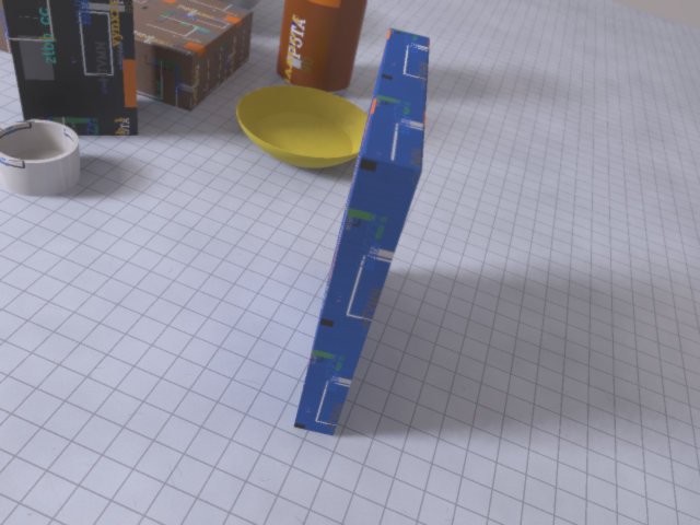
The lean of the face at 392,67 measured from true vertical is 90 degrees.
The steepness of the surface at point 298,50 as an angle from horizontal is 90 degrees.
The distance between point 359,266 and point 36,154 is 26.0 cm.
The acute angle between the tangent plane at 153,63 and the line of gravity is 0 degrees.
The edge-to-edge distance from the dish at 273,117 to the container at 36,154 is 10.4 cm.
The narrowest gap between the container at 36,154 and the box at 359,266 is 16.0 cm.
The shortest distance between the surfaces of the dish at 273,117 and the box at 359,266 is 8.6 cm.
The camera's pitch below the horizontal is 41 degrees.
